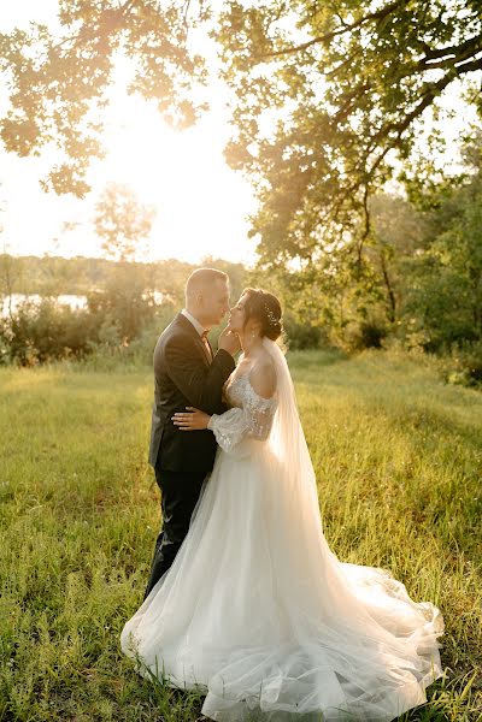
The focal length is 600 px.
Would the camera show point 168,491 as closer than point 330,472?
Yes

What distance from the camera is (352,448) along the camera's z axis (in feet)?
29.6

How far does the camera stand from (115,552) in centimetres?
592

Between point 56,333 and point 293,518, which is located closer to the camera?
point 293,518

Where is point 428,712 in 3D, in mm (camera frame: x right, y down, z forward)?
(1145, 2154, 3654)

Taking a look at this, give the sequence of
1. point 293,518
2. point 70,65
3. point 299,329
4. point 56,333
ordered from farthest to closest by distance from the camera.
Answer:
1. point 299,329
2. point 56,333
3. point 70,65
4. point 293,518

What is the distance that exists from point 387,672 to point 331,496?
3.11 meters

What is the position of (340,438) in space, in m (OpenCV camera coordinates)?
(1.57, 1.23, 9.47)

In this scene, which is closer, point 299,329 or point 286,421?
point 286,421

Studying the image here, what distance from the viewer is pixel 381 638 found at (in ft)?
14.0

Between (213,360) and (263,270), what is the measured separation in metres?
7.78

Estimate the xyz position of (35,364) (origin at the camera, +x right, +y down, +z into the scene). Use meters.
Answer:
(-8.04, 0.12, 23.41)

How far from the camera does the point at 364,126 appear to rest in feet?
32.2

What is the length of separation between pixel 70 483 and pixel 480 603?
492 centimetres

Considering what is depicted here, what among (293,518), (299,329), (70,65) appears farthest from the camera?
(299,329)

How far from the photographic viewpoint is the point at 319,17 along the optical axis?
30.6 feet

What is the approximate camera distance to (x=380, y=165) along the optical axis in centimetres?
1129

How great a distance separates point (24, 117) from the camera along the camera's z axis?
747 centimetres

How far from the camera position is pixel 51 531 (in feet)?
20.5

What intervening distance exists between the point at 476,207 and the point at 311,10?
12870 mm

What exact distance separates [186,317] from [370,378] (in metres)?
15.9

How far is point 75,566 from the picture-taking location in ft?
18.3

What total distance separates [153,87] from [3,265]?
62.1ft
